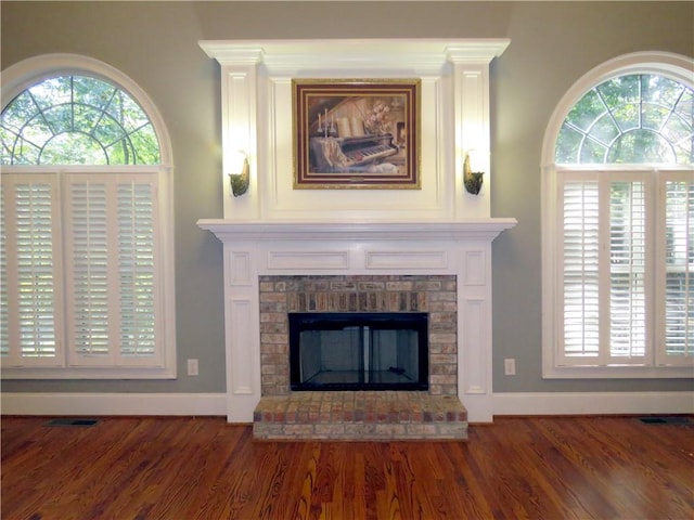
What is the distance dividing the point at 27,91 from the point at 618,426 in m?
5.01

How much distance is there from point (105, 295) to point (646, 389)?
13.4 ft

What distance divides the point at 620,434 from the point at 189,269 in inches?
127

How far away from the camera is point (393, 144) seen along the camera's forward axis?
3309 millimetres

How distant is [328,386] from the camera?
3402mm

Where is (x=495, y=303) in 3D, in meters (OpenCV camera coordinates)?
(1.10, 0.32, 3.36)

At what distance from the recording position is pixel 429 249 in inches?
128

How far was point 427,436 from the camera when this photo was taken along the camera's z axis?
3.01 m

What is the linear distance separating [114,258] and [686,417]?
14.4 ft

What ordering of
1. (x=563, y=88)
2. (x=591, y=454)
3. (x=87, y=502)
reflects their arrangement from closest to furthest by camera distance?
(x=87, y=502) → (x=591, y=454) → (x=563, y=88)

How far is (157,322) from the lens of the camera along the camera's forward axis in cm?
338

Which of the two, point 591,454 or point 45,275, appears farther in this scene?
point 45,275

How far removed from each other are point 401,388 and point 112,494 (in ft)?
6.40

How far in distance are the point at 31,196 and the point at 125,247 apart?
0.78 m

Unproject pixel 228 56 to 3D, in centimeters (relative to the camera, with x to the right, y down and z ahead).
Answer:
(-82, -141, 315)

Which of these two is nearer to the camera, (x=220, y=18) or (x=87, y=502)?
(x=87, y=502)

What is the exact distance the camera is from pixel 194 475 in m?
2.59

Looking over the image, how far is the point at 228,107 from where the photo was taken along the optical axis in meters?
3.19

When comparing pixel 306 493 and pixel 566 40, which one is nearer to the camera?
pixel 306 493

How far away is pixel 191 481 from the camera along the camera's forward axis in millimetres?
2520

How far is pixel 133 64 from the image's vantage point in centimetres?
333

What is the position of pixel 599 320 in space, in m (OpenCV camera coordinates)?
(1.85, 0.44, 3.33)

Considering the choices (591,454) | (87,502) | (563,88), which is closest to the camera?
(87,502)
